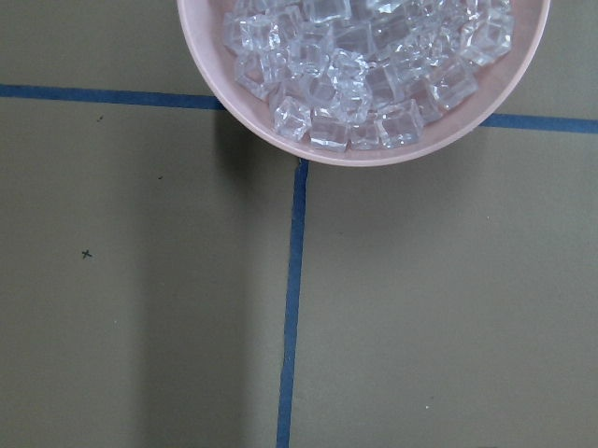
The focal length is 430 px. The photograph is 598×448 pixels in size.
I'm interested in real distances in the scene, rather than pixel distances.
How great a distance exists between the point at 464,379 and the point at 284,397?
0.144 metres

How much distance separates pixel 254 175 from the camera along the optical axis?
33.8 centimetres

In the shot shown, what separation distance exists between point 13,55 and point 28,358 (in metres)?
0.244

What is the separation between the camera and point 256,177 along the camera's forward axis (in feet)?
1.109

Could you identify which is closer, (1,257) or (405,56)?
(405,56)

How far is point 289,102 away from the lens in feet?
0.907

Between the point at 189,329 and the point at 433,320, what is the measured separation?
19.4cm

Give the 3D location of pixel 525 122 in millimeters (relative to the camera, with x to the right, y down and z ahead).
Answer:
(172, -76, 329)

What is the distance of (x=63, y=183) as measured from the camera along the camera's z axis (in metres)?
0.344

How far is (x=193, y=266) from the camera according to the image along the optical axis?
0.344 m

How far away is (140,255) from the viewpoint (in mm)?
345

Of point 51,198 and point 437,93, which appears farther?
point 51,198

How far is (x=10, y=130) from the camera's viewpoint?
1.124 ft

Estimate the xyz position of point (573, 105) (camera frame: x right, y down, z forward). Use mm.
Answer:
(208, -89, 327)

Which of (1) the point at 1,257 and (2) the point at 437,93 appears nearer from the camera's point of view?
(2) the point at 437,93

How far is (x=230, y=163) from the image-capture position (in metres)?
0.338

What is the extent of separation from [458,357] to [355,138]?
0.639 feet

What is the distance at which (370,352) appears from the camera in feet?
1.126

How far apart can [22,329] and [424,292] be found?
0.326 meters

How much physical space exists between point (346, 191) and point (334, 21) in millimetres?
123

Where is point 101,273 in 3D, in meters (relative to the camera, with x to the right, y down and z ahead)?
(-0.160, 0.041, 0.347)
